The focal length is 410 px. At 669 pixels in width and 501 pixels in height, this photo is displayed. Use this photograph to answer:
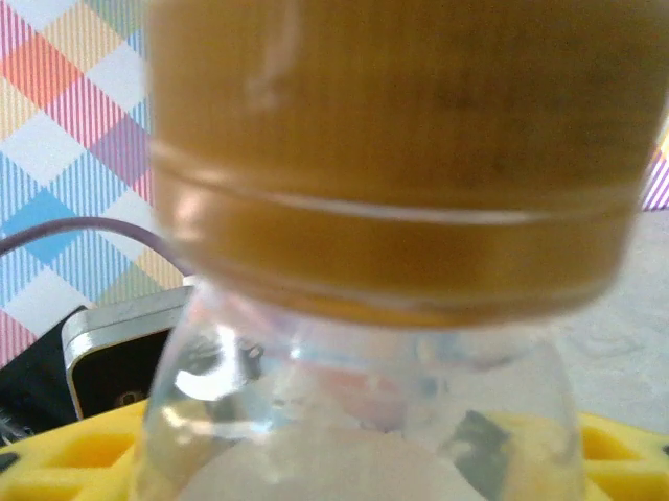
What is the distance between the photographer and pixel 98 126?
0.51m

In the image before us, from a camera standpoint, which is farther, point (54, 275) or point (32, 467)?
point (54, 275)

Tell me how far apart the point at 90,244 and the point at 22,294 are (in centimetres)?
9.3

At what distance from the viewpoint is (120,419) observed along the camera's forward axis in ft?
0.24

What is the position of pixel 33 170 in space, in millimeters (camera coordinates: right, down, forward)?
(-346, -95, 476)

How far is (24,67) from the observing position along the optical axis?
463mm

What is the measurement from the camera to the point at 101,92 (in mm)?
507

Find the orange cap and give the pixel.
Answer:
(397, 157)

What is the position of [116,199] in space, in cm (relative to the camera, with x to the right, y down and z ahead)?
(-27.6, -6.8, 52.9)

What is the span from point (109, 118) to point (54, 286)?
0.726 feet

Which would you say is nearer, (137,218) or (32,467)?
(32,467)

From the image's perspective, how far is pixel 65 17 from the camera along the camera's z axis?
47.3 cm

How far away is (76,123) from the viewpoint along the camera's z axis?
1.631 feet

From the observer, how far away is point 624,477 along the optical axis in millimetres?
56

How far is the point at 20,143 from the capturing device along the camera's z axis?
1.534ft

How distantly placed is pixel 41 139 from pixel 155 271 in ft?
0.68

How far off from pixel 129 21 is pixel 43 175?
219 millimetres

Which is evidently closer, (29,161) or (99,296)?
(29,161)
